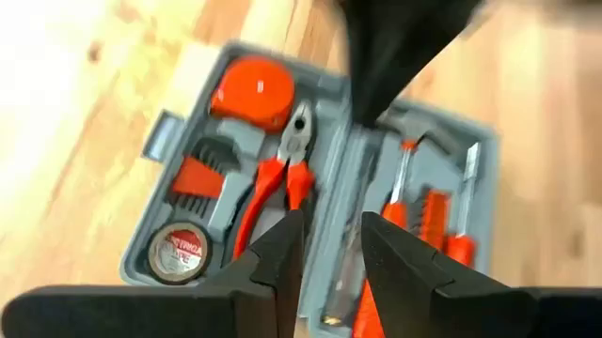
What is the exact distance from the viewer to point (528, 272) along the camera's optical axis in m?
0.261

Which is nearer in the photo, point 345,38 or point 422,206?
point 345,38

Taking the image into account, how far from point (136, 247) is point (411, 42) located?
0.692 ft

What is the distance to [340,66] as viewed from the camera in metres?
0.293

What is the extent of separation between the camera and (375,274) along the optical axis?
8.8 cm

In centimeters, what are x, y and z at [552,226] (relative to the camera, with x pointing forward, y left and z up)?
(27.6, -22.9, -5.0)

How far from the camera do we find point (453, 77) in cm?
30.8

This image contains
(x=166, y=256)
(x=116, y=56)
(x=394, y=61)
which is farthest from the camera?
(x=116, y=56)

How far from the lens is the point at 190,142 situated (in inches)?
9.06

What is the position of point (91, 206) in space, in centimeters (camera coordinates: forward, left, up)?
(22.8, 16.0, -2.6)

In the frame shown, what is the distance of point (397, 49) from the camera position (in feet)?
0.484

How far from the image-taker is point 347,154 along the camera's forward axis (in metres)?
0.244

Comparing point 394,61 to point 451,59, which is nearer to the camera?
point 394,61

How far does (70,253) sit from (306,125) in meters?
0.197

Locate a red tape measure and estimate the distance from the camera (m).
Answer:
(251, 86), 0.242 m

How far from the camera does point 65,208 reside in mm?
225

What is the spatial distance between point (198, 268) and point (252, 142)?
0.100 meters

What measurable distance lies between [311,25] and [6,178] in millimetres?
286

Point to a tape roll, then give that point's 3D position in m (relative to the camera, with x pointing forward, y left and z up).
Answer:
[179,249], at (0.211, 0.087, -0.054)
